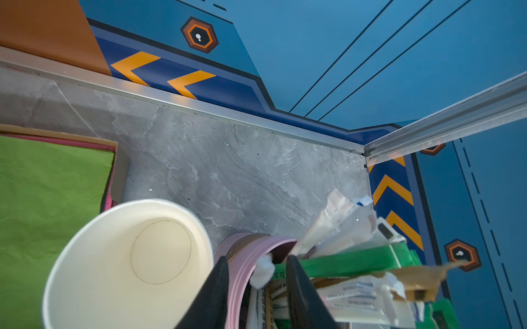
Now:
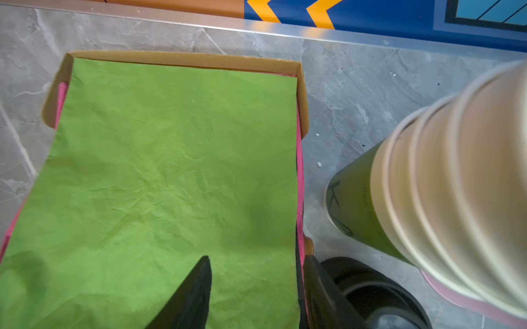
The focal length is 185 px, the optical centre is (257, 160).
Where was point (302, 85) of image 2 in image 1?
[117, 159]
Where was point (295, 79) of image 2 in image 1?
[112, 154]
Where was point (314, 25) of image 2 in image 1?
[179, 93]
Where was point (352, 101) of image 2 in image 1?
[188, 163]
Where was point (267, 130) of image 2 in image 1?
[75, 195]
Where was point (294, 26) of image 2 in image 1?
[161, 91]
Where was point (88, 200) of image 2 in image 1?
out of view
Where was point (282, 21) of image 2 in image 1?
[149, 85]
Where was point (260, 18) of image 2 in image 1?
[128, 79]
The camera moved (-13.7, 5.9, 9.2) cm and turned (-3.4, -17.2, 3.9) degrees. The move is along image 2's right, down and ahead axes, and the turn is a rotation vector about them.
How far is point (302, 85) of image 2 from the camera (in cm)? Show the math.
Same point in image 1: (117, 159)
Lens distortion: small
With the camera's turn undone = (117, 159) rotated by (3.4, 17.2, -3.9) degrees = (190, 155)
Parallax in x = 190 − 302 = -112 px
Pixels from centre = 190 − 257 = -67 px
Depth = (focal length × move right − pixels from centre × move ahead) / parallax = (185 × (-13.7) − (-67) × 9.2) / (-112) = (-2534.5 − (-616.4)) / (-112) = -1918.1 / (-112) = 17.1 cm
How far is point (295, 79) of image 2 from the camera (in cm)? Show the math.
Same point in image 1: (112, 154)
Lens distortion: small
With the camera's turn undone = (112, 154) rotated by (3.4, 17.2, -3.9) degrees = (186, 151)
Parallax in x = 186 − 295 = -109 px
Pixels from centre = 186 − 257 = -71 px
Depth = (focal length × move right − pixels from centre × move ahead) / parallax = (185 × (-13.7) − (-71) × 9.2) / (-109) = (-2534.5 − (-653.2)) / (-109) = -1881.3 / (-109) = 17.3 cm
